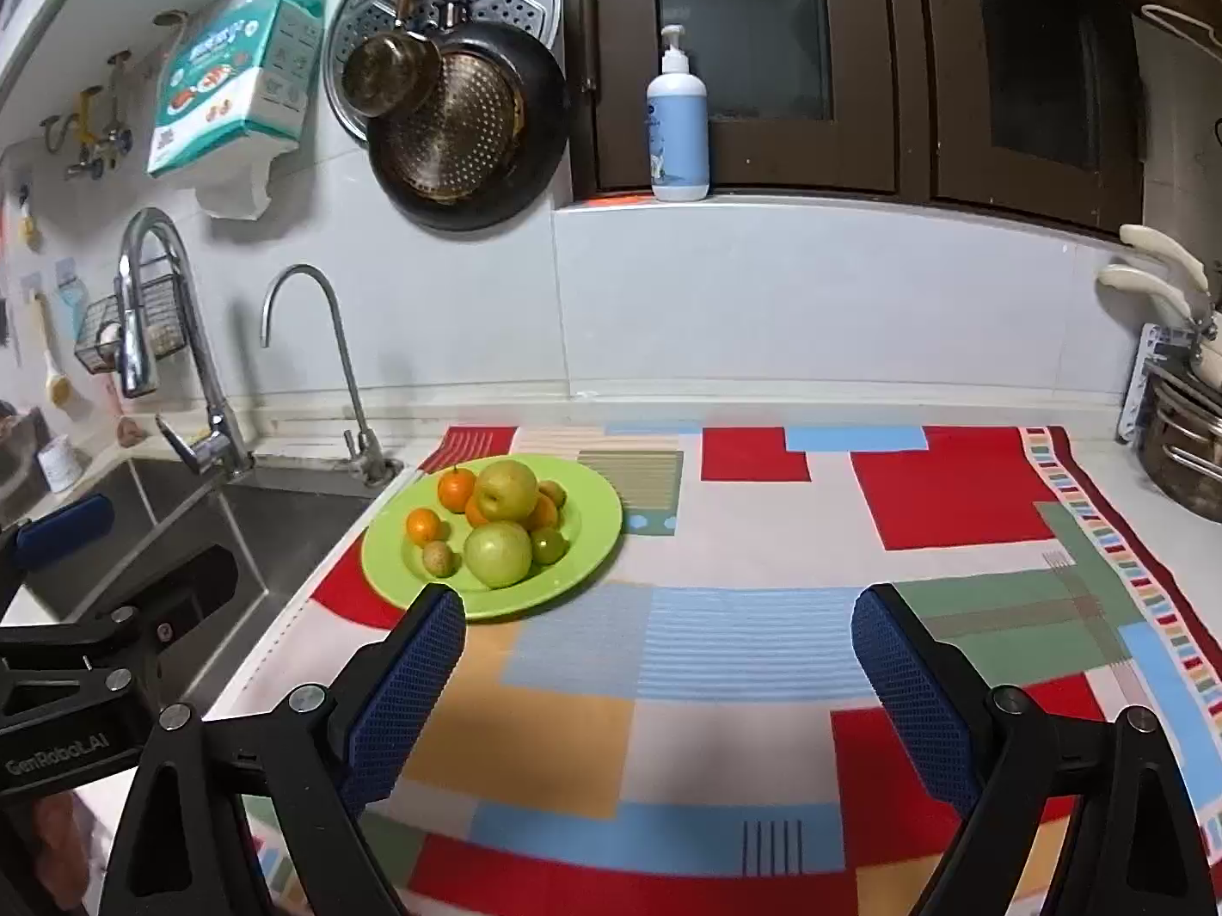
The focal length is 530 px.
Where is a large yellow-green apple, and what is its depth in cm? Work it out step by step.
Location: (505, 490)
Opposite edges: (474, 491), (537, 489)
Size in the image = sqrt((537 - 474)^2 + (491 - 489)^2) = 63 px
True size ≈ 4.8 cm
Depth = focal length * true size / size in the image = 530 * 4.8 / 63 = 40.4 cm
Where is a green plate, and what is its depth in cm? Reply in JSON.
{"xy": [591, 518], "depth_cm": 43.2}
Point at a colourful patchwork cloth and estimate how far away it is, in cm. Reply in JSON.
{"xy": [667, 762], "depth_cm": 24.6}
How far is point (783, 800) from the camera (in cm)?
22.0
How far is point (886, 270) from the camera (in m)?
0.496
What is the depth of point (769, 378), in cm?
56.5
